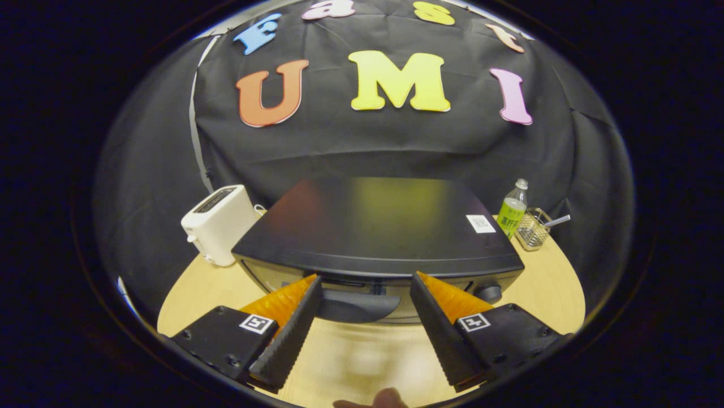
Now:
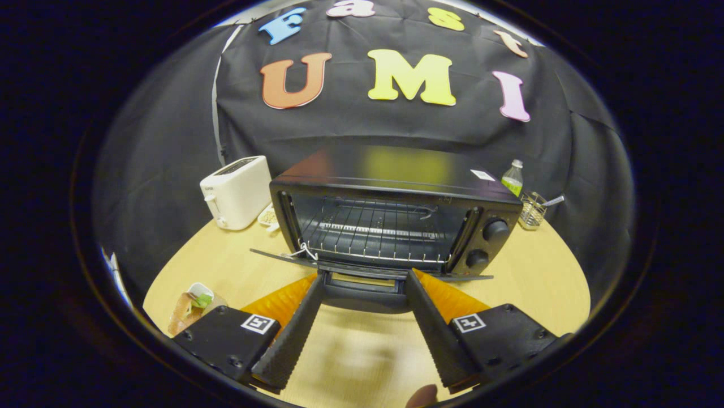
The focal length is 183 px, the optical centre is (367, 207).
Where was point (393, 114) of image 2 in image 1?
[380, 126]
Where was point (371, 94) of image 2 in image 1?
[354, 104]
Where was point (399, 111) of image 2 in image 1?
[387, 122]
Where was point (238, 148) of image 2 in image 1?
[222, 170]
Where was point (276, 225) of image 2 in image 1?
hidden
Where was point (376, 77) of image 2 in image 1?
[359, 84]
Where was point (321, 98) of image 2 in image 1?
[301, 112]
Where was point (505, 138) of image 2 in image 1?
[506, 144]
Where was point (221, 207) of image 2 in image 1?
[205, 245]
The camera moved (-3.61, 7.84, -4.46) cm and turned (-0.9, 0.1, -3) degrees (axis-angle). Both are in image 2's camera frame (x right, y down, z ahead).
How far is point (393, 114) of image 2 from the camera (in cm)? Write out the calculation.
Same point in image 1: (380, 126)
Lens distortion: too large to triangulate
Depth by eye: about 57.4 cm
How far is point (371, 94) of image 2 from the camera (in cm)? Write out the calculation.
Same point in image 1: (354, 104)
Lens distortion: too large to triangulate
Depth by eye: about 53.9 cm
